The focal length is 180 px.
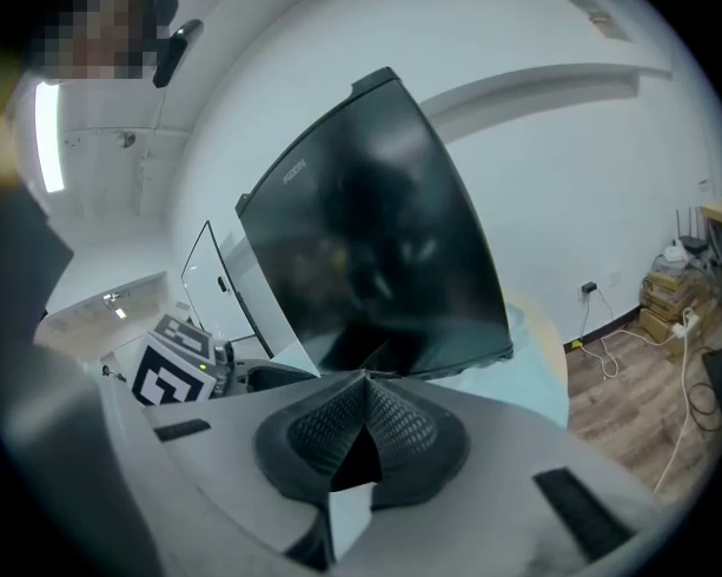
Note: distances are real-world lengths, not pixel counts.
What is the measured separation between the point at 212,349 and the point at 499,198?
0.945 meters

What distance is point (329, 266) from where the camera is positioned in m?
0.277

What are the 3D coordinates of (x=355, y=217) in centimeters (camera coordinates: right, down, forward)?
(-0.8, -9.7, 23.0)

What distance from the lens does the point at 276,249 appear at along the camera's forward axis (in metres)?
0.314

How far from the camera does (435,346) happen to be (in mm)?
253

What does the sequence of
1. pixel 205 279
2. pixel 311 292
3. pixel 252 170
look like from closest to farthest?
pixel 311 292 → pixel 252 170 → pixel 205 279

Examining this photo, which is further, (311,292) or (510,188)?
(510,188)

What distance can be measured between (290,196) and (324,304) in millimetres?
192

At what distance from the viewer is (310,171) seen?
0.748 ft

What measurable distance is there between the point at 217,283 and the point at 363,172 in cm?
139.3

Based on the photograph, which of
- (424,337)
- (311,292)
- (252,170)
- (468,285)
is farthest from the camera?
(252,170)

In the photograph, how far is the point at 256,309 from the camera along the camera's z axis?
1.476 metres

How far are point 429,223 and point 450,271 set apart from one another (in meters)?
0.066

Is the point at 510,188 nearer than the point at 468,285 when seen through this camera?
No

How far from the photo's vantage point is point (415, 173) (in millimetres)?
183

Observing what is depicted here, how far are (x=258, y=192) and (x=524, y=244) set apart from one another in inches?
37.12

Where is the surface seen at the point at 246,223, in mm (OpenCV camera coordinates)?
(-245, -138, 329)

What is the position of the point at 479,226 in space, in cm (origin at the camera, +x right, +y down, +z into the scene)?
(14.1, -7.3, 18.0)

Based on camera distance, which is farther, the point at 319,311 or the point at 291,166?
the point at 319,311

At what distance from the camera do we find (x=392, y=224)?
21.5 centimetres

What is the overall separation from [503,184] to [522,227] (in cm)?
20.0

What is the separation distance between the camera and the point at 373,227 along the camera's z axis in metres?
0.226

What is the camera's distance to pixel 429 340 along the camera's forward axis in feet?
0.831
